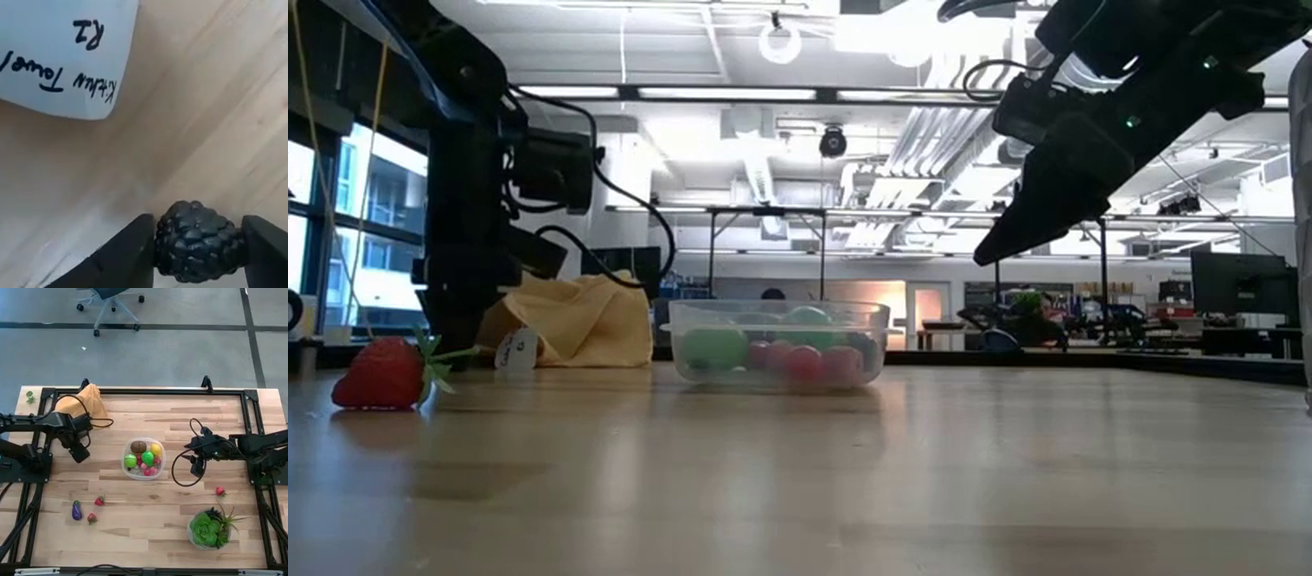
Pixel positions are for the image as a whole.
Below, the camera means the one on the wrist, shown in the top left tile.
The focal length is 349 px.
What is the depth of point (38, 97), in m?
0.076
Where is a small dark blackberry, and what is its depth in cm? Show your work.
Location: (199, 242)
Edges: (200, 202), (200, 283)
Size in the image = 283 - 202 = 81 px
Actual size ≈ 2.3 cm
Depth = focal length * actual size / size in the image = 349 * 2.3 / 81 = 9.9 cm
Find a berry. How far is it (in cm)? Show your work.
Location: (173, 243)
Edges: (200, 202), (200, 283)
Size in the image = 283 - 202 = 81 px
Actual size ≈ 2.3 cm
Depth = focal length * actual size / size in the image = 349 * 2.3 / 81 = 9.9 cm
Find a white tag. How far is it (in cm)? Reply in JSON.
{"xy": [31, 40], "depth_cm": 6.7}
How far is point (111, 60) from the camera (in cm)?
8.6
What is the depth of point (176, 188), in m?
0.108
